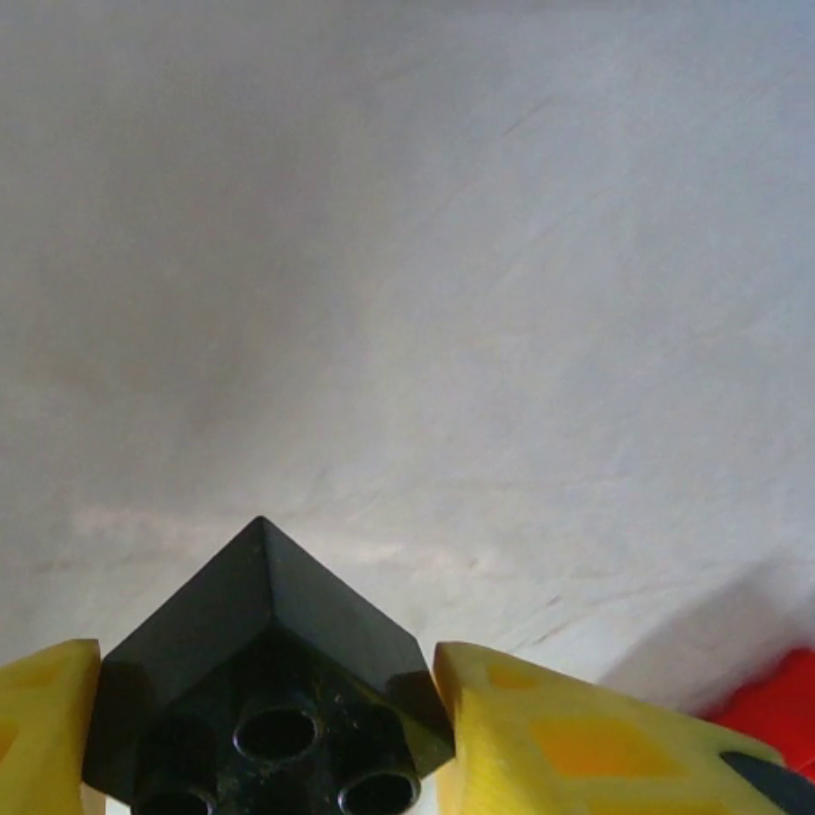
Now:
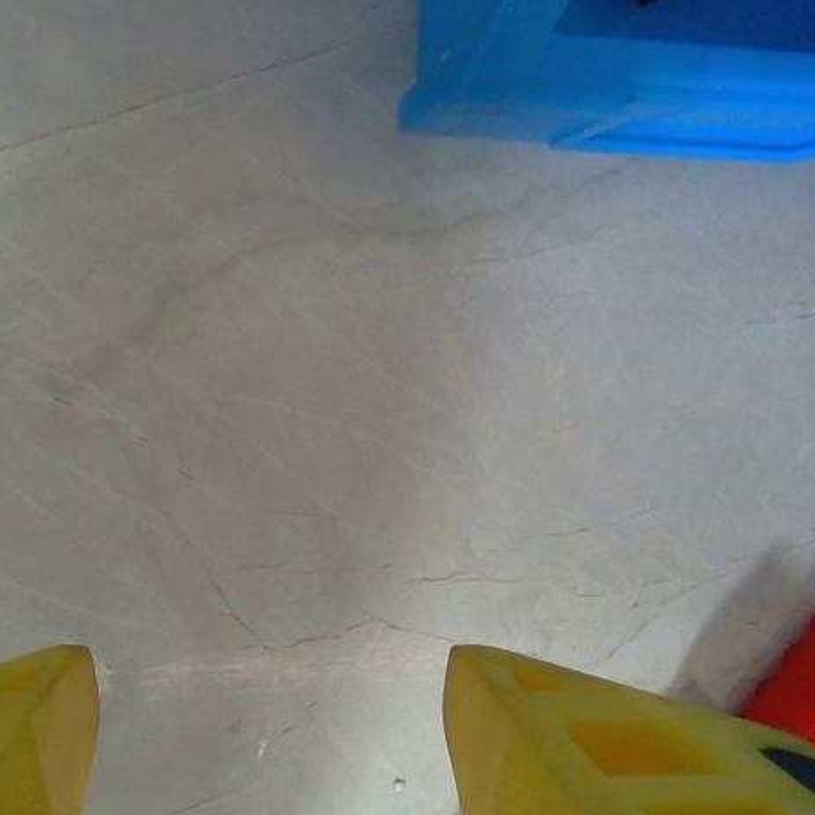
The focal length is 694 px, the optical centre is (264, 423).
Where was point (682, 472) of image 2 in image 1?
[674, 430]
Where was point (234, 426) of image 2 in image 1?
out of view
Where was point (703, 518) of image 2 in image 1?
[684, 501]
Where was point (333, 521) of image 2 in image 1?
[115, 402]
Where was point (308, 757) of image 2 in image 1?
hidden
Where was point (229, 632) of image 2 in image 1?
out of view
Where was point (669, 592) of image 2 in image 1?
[607, 591]
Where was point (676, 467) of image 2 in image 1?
[669, 421]
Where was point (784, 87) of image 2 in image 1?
out of view
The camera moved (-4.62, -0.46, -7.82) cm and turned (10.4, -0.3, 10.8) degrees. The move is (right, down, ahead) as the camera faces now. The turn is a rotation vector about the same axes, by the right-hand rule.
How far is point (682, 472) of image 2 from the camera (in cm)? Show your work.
Same point in image 1: (674, 430)
Lens distortion: small
Corrected for the turn = (674, 430) rotated by (-10.4, 0.3, -10.8) degrees = (688, 478)
Shift in x = 688 - 682 = 6 px, too small to triangulate
Depth ≈ 22.6 cm
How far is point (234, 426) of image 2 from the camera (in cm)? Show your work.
Same point in image 1: out of view, so can't triangulate
Depth ≈ 19.8 cm
